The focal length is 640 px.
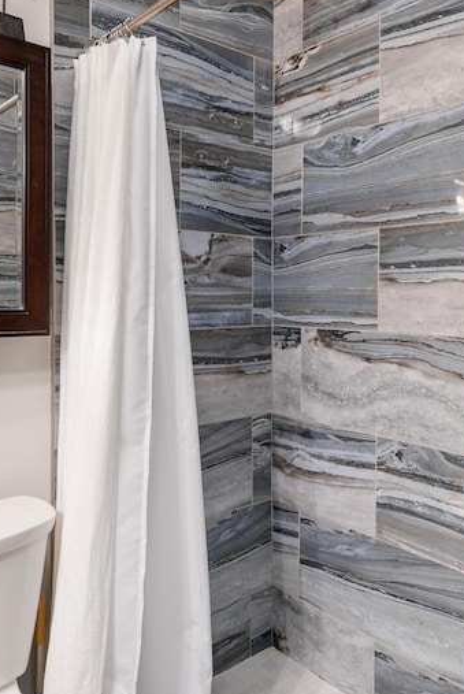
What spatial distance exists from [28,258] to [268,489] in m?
1.25

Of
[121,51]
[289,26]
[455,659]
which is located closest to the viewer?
[121,51]

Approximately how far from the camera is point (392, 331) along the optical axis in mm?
1955

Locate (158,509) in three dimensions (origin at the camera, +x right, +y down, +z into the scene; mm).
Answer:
(-196, 425, 1735)

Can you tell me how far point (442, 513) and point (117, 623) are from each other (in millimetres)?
931

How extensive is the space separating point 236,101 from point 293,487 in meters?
1.36

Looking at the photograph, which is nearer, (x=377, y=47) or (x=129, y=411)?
(x=129, y=411)

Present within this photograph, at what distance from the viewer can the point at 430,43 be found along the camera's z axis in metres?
1.80

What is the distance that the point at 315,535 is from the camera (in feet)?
7.38

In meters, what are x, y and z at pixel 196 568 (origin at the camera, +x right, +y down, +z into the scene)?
(-0.10, 0.59, 1.77)

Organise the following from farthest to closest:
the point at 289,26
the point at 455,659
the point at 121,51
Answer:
the point at 289,26 → the point at 455,659 → the point at 121,51

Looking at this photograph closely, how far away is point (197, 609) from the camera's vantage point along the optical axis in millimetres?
1792

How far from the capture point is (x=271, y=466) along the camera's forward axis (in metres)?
2.38

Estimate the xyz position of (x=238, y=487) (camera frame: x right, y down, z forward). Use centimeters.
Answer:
(2, 48, 228)

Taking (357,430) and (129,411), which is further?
(357,430)

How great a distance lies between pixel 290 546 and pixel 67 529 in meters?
0.99

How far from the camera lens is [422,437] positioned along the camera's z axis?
1.90m

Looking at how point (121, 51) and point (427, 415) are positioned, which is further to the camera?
point (427, 415)

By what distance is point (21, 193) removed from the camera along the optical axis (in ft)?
5.25

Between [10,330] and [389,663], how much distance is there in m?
1.50

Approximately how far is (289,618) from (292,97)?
1845mm

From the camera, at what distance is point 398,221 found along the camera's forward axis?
1.92 meters

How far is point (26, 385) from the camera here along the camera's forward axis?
1759 millimetres
